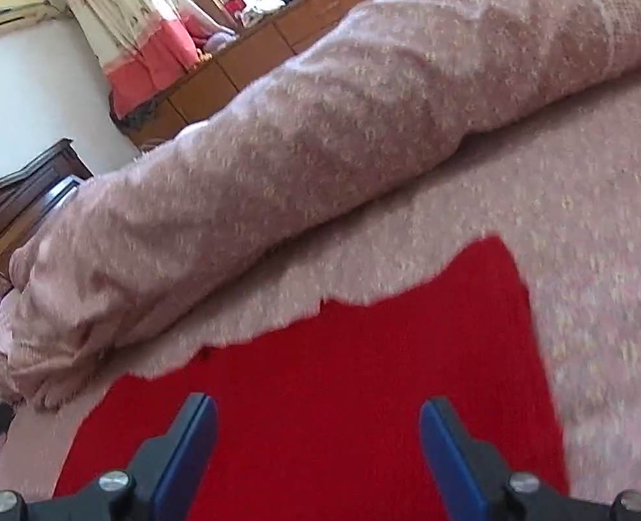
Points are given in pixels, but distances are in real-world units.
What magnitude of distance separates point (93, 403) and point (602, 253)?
2.026 feet

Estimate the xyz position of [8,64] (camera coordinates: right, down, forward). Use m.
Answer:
(-1.719, -1.157, 1.533)

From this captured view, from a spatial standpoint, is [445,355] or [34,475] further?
[34,475]

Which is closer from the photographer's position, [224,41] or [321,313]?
[321,313]

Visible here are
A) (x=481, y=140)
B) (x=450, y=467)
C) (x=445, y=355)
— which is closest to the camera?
(x=450, y=467)

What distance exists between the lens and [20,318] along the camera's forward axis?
0.58m

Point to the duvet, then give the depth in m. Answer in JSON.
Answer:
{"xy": [333, 115], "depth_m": 0.353}

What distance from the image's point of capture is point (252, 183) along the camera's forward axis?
377mm

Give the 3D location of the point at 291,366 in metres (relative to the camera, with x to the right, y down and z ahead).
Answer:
(-0.022, 0.080, 0.296)

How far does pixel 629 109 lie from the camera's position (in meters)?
0.28

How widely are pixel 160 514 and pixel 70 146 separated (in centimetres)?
227.2

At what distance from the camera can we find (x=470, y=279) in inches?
10.04

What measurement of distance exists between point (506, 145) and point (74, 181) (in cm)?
204.6

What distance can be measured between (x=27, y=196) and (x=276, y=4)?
1557 mm

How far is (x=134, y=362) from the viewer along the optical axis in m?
0.49

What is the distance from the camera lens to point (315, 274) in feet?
1.27

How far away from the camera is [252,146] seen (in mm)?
371

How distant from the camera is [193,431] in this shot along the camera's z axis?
9.8 cm
